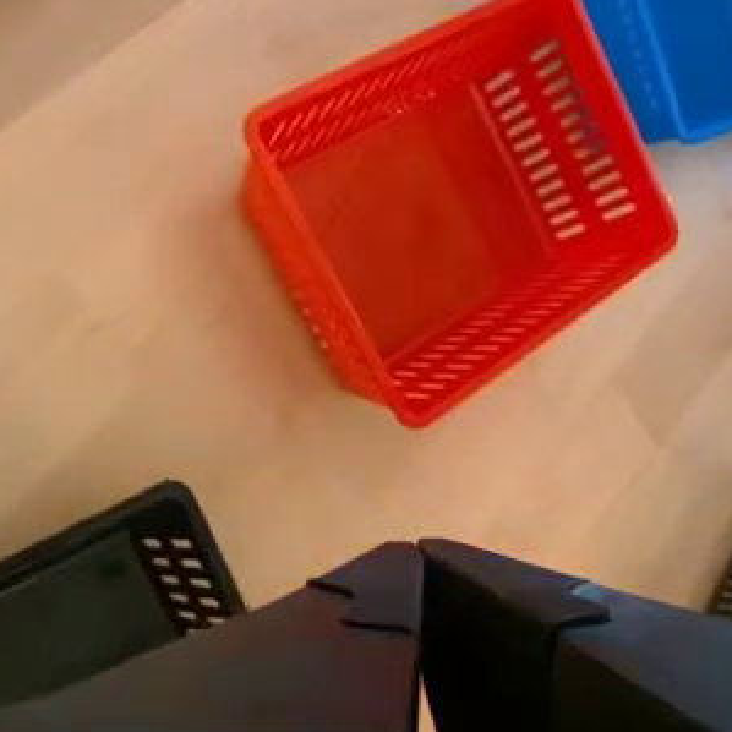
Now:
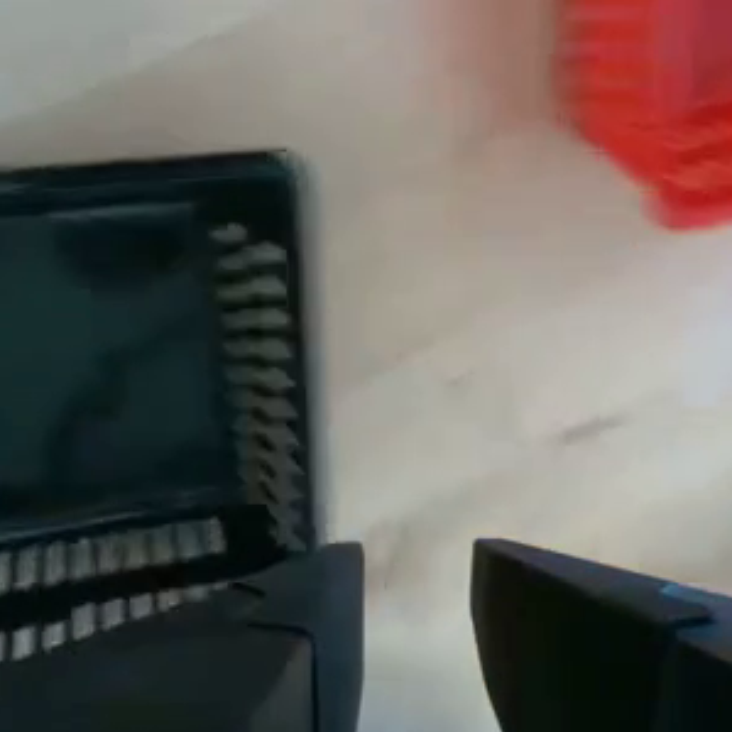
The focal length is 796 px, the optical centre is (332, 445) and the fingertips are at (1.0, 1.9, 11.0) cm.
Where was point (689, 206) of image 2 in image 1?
[424, 408]
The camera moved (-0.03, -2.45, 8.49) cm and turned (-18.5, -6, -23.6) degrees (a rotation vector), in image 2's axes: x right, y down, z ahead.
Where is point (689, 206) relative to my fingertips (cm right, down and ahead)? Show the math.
Match in image 1: (424, 408)
Lens distortion: small
Without the rotation = (424, 408) rotated by (18.5, 6, 23.6) degrees = (580, 204)
Shift in x = 580 - 689 = -109 px
Pixels from centre = 580 - 332 = 248 px
Depth = (focal length * move right - pixels from centre * move ahead) / shift = (796 * (-0.03) - 248 * 8.49) / (-109) = (-23.88 - 2105.52) / (-109) = -2129.4 / (-109) = 19.5 cm
Right of the camera = (x - centre x) * depth / focal length = (689 - 332) * 19.5 / 796 = 8.7 cm
Down from the camera = (y - centre y) * depth / focal length = (206 - 445) * 19.5 / 796 = -5.9 cm
From the fingertips = (right, down, depth) - fingertips = (8.7, -5.9, 19.5) - (1.0, 1.9, 11.0) = (7.7, -7.8, 8.5) cm
Between the fingers? no
